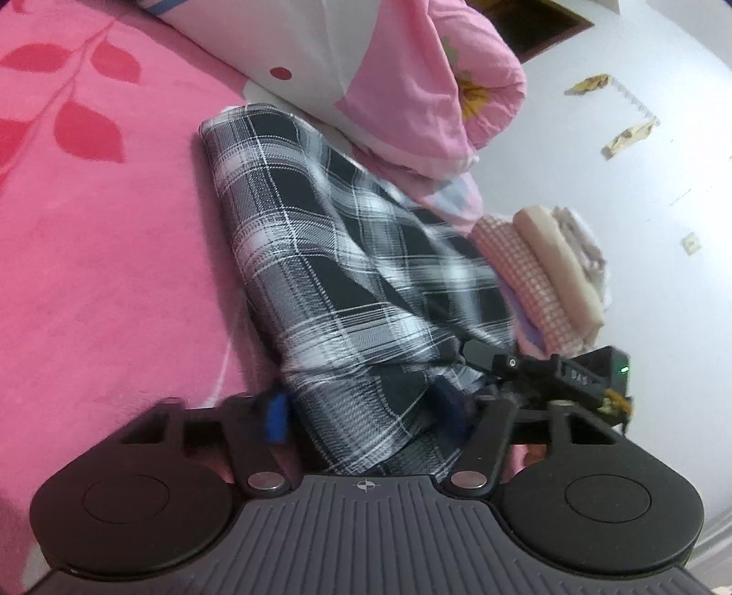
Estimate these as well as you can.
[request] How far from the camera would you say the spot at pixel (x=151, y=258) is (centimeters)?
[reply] Roughly 13 cm.
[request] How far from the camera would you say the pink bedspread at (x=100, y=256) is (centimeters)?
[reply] Roughly 10 cm.
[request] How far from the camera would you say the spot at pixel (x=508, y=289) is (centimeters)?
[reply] Roughly 58 cm.
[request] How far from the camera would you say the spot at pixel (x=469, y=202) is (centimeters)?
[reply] Roughly 75 cm.
